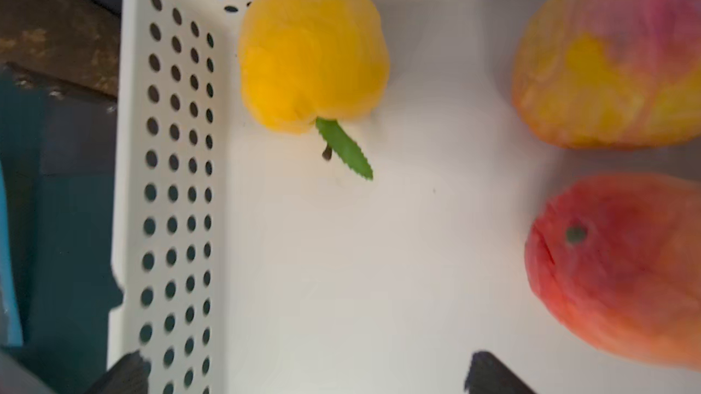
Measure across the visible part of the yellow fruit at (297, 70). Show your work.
True span ≈ 7.1 cm
Edges: (239, 61), (386, 84)
Span in pixels = √((386 − 239)² + (84 − 61)²) = 149 px
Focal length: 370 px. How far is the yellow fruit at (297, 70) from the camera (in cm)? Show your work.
Distance = focal length × true span ÷ span in pixels = 370 × 7.1 ÷ 149 = 17.6 cm
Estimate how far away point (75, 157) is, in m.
0.27
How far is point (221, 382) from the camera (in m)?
0.22
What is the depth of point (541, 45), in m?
0.15
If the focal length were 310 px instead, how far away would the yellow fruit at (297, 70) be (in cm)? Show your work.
Distance = focal length × true span ÷ span in pixels = 310 × 7.1 ÷ 149 = 14.8 cm
